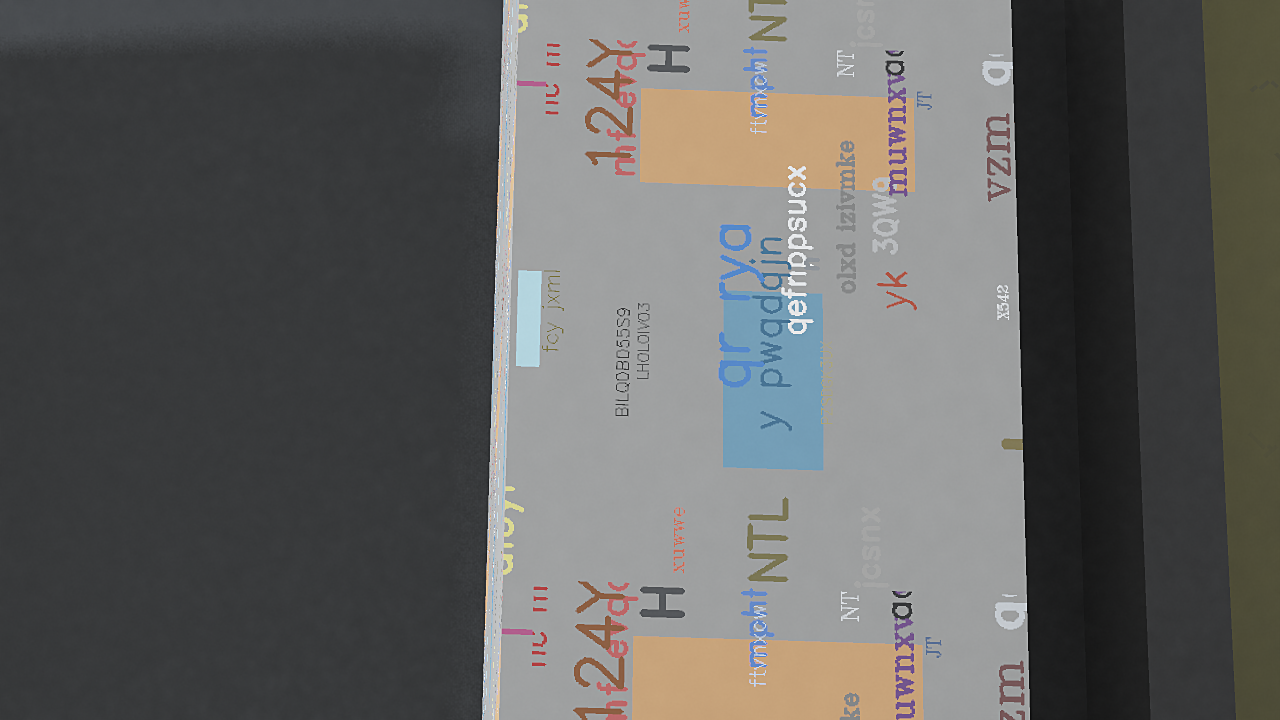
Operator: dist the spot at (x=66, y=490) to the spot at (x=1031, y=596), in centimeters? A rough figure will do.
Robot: 16
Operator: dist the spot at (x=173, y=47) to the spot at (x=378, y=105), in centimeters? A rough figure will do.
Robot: 4
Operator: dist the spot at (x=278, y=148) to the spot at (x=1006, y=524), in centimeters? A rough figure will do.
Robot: 24
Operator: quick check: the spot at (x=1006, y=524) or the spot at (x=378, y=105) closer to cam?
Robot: spot at (x=1006, y=524)
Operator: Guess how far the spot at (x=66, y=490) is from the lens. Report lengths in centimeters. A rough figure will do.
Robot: 67
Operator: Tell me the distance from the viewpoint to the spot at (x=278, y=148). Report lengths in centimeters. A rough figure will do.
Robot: 69
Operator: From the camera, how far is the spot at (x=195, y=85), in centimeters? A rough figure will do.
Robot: 70
